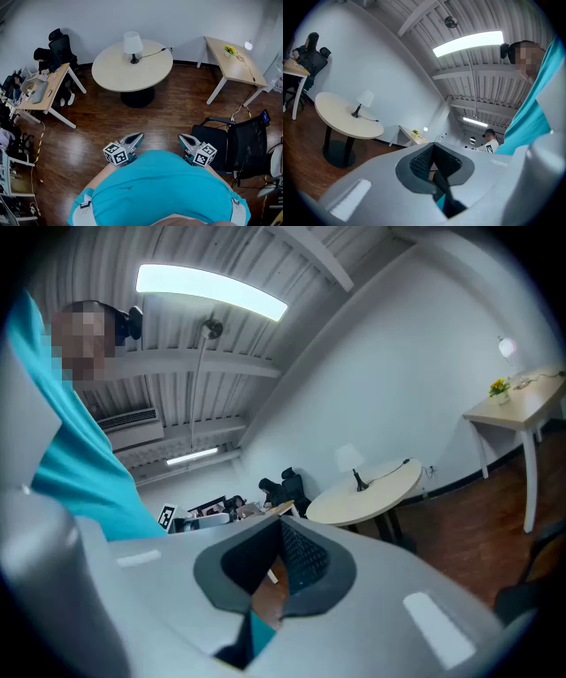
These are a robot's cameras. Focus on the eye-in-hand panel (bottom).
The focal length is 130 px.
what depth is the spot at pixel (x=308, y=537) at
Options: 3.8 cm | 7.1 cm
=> 7.1 cm
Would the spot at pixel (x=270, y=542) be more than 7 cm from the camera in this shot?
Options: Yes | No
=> Yes
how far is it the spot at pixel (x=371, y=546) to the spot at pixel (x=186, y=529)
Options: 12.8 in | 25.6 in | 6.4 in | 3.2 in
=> 12.8 in
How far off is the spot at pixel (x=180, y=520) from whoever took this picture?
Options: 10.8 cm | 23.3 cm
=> 23.3 cm
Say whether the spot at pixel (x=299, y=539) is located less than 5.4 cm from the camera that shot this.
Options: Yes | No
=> No
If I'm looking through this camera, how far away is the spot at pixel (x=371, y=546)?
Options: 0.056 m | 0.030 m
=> 0.056 m
